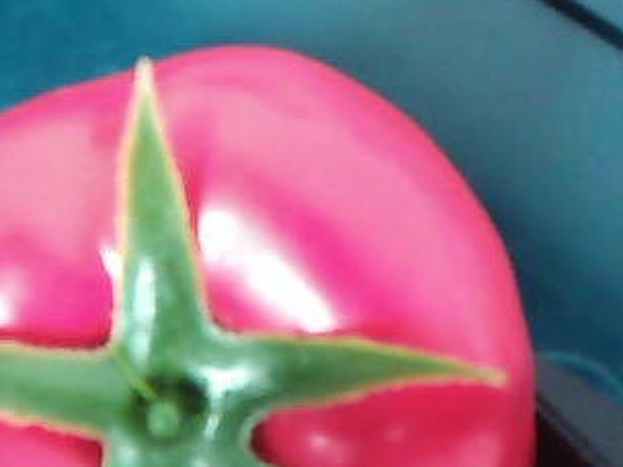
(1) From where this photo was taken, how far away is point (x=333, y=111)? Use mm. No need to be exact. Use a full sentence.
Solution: Point (x=333, y=111) appears at a camera distance of 85 mm.
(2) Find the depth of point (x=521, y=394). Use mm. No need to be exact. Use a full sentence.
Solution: In camera coordinates, point (x=521, y=394) has a depth of 86 mm.
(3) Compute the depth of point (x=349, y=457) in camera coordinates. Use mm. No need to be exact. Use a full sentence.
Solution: Measured from the camera, point (x=349, y=457) is 76 mm away.
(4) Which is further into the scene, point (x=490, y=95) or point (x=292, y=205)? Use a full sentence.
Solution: As for point (x=490, y=95) and point (x=292, y=205), the farther away is point (x=490, y=95).
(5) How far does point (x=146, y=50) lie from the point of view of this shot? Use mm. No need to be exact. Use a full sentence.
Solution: In this image, the depth of point (x=146, y=50) is roughly 146 mm.
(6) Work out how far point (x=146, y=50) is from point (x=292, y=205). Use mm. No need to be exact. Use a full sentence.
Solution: Taking depth into account, point (x=146, y=50) and point (x=292, y=205) are 77 mm apart.
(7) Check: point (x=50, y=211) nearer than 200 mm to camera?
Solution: Yes
